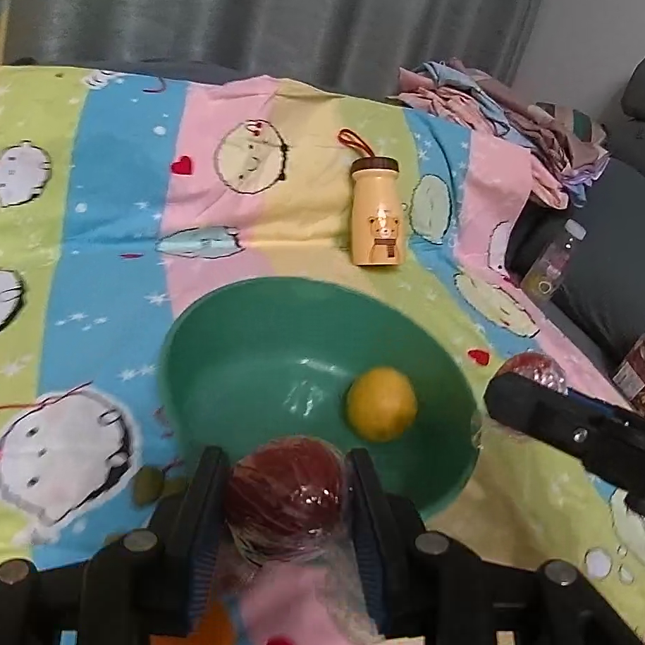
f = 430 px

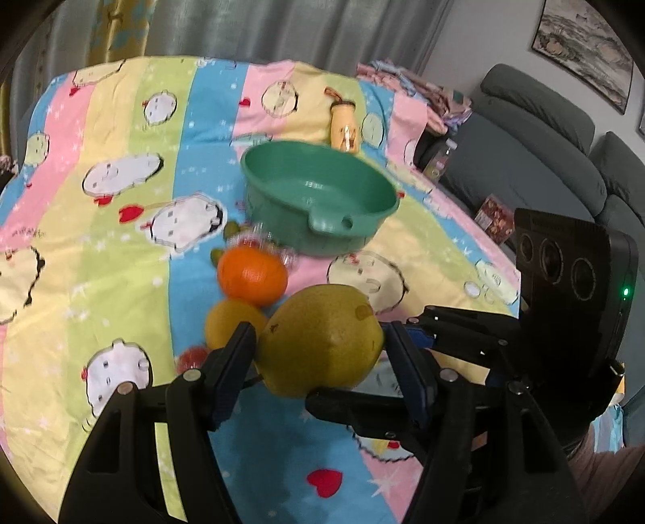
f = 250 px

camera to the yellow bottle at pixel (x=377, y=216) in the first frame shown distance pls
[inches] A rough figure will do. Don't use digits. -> twenty inches
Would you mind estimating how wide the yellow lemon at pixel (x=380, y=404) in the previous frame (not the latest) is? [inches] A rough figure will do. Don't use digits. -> two inches
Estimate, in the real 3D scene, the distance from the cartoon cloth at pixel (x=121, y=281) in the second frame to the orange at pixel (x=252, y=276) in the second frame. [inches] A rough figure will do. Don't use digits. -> six inches
